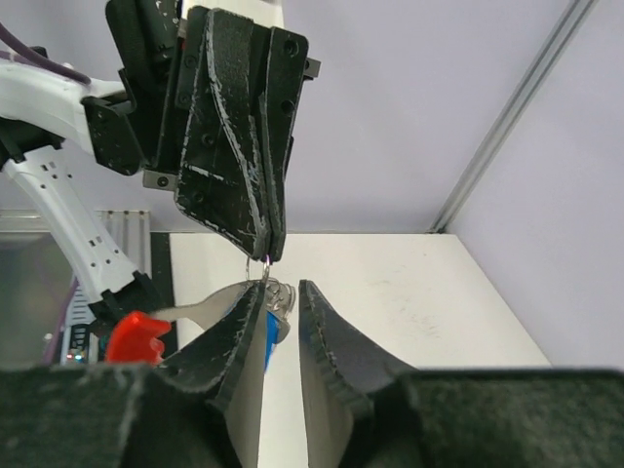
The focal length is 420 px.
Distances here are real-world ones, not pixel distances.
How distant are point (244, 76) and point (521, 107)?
2.798 feet

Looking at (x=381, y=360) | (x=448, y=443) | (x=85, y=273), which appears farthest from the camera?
(x=85, y=273)

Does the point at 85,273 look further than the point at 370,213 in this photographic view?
No

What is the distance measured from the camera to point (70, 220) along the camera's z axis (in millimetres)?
484

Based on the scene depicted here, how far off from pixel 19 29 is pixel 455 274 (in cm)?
91.2

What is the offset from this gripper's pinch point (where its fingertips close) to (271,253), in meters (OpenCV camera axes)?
(-0.006, -0.011, 0.024)

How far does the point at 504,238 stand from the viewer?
37.00 inches

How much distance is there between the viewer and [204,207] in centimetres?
21.8

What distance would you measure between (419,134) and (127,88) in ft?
2.279

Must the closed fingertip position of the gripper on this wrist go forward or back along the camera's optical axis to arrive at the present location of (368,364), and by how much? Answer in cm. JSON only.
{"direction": "back", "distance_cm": 7.2}

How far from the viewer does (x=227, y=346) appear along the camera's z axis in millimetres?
86

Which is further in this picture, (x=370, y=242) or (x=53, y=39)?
(x=370, y=242)

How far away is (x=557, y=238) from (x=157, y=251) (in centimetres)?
75.6

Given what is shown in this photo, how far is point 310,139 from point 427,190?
0.349 metres

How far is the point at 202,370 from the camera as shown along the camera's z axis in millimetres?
72

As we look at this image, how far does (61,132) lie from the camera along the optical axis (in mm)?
368

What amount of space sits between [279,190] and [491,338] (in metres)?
0.787

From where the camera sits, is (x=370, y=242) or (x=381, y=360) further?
(x=370, y=242)

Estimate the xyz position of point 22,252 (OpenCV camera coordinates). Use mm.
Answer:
(-492, 31, 680)

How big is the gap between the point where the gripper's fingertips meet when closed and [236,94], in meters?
0.101

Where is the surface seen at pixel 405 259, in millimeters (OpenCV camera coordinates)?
(204, 57, 944)

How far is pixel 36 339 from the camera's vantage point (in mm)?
581

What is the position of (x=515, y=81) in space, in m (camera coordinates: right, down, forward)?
(0.407, -0.307, 0.870)

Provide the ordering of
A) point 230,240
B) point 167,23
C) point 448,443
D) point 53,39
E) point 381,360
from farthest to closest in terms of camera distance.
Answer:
point 53,39
point 167,23
point 230,240
point 381,360
point 448,443

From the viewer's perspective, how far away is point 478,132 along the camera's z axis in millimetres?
933

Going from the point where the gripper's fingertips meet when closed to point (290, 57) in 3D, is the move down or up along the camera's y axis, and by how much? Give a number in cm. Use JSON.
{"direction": "up", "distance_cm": 10.9}

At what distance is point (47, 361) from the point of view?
0.561m
